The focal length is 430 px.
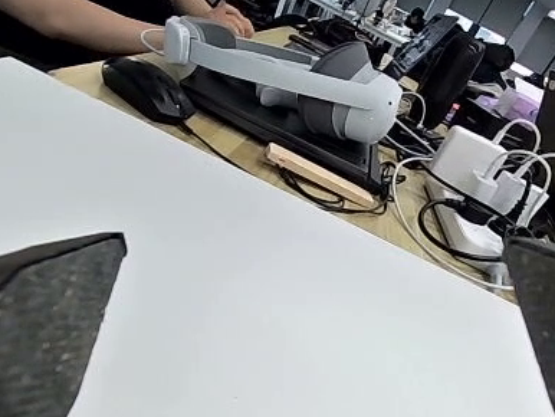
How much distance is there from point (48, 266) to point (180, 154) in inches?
14.25

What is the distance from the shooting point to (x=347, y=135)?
54.3 centimetres

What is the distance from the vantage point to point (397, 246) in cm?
44.8

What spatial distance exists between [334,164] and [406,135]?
12.85 inches

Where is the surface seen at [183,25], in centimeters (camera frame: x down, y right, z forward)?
(-21.8, -11.1, 55.3)

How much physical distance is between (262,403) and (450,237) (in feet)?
1.160

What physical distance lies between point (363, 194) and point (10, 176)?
0.335 m

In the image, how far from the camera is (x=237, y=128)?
54.2cm

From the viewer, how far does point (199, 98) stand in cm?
53.0

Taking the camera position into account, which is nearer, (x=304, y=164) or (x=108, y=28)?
(x=304, y=164)

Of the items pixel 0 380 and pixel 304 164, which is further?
pixel 304 164

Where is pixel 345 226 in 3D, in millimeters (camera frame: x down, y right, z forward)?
(18, 68, 427)

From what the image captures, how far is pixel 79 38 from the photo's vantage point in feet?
2.605

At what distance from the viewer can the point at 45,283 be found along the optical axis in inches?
2.82

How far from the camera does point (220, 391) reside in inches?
8.53

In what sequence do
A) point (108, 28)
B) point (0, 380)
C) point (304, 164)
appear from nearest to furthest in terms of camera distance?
point (0, 380) < point (304, 164) < point (108, 28)

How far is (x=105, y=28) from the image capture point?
2.589 ft

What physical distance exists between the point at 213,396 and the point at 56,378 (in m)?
0.155

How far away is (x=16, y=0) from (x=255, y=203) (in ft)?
2.119

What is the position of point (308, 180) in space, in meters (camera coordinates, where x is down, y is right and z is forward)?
(-0.032, 0.036, 0.496)

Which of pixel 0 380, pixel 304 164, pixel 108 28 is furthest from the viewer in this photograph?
pixel 108 28

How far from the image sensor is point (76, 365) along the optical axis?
0.080 m
